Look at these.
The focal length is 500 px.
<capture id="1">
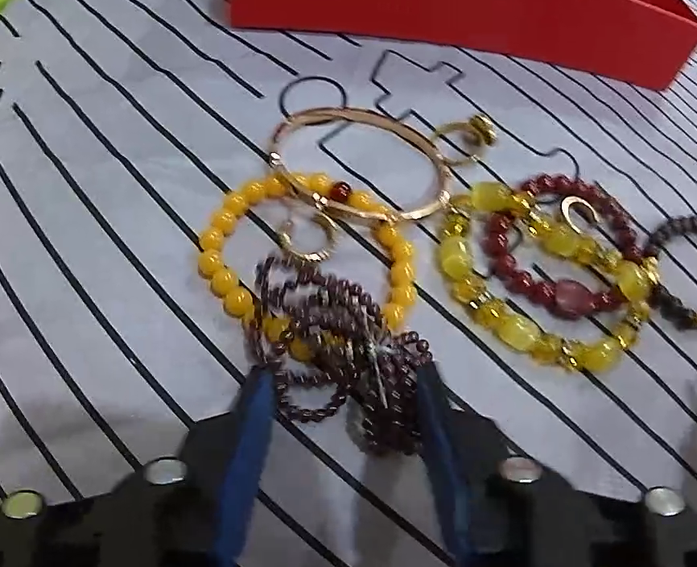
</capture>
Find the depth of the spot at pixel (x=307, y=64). Its depth is about 18.5 cm.
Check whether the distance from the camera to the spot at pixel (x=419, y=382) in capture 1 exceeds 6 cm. yes
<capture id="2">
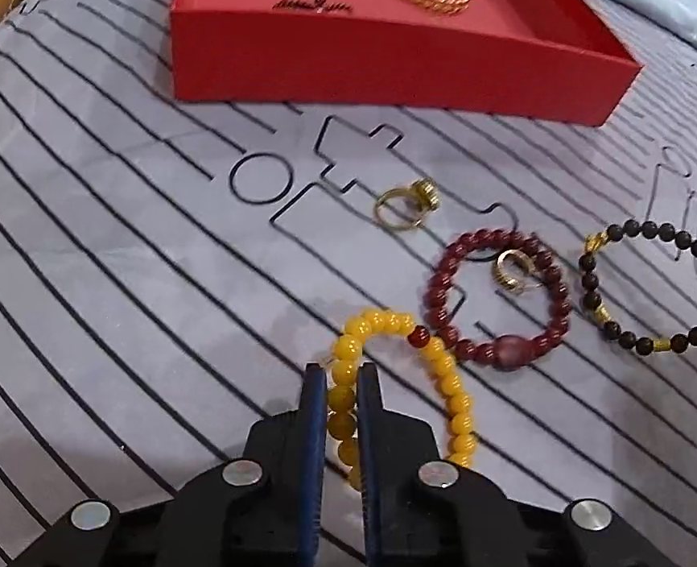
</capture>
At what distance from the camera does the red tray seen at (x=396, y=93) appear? Approximately 21.8 cm.
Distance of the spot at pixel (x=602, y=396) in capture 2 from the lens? 17.5 cm from the camera.
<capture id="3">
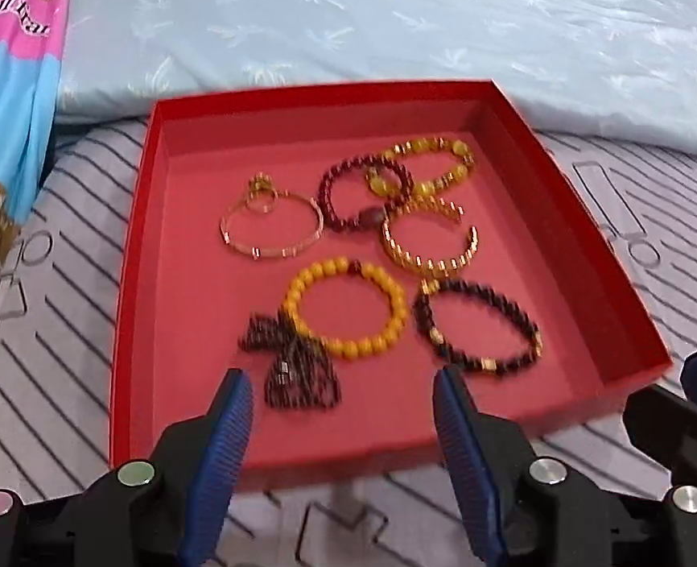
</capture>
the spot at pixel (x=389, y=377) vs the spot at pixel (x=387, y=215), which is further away The spot at pixel (x=387, y=215) is more distant.
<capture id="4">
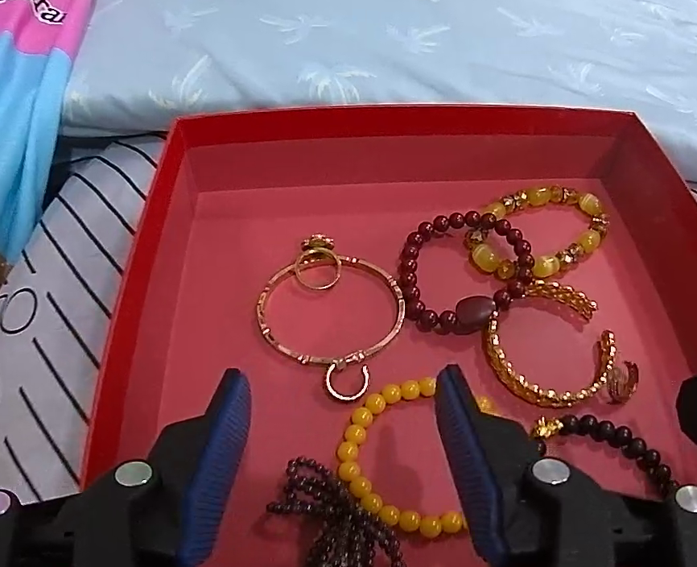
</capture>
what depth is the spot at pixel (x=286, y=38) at 27.5 cm from the camera.
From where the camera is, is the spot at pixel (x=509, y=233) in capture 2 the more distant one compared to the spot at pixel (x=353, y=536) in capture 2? yes
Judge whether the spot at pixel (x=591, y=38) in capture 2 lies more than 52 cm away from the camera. no
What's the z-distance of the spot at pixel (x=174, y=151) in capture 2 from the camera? Approximately 18.8 cm.
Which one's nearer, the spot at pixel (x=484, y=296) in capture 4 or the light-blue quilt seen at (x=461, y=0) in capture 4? Looks like the spot at pixel (x=484, y=296) in capture 4.
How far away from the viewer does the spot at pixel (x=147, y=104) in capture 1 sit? Maybe 16.4 cm.
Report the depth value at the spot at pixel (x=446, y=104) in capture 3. Its depth is about 33.6 cm.
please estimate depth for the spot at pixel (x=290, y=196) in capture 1 About 15.6 cm from the camera.
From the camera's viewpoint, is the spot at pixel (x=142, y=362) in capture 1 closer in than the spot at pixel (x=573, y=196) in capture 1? yes
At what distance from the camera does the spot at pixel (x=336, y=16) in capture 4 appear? Estimated at 29.5 cm.
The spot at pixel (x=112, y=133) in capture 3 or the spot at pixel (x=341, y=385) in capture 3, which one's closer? The nearer one is the spot at pixel (x=341, y=385) in capture 3.
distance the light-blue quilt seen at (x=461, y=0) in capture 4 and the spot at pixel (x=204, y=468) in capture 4 ~35.8 cm
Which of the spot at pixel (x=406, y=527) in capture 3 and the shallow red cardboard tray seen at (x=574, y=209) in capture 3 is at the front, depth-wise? The spot at pixel (x=406, y=527) in capture 3 is the nearer one.
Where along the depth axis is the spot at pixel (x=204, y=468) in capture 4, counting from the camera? The spot at pixel (x=204, y=468) in capture 4 sits about 8.5 cm away.
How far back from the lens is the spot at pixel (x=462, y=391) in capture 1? It's roughly 13.7 cm from the lens.
